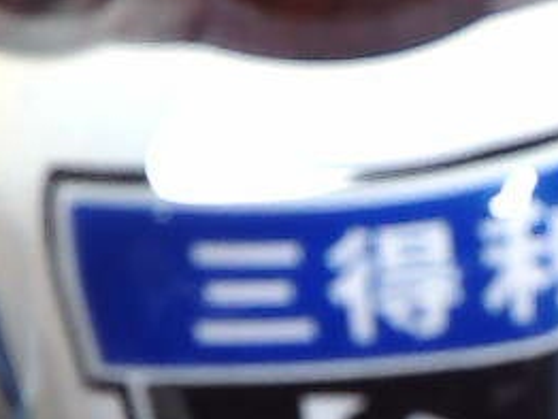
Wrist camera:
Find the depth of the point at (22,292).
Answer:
62 millimetres
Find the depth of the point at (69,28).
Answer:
66 millimetres
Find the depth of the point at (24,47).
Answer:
66 millimetres
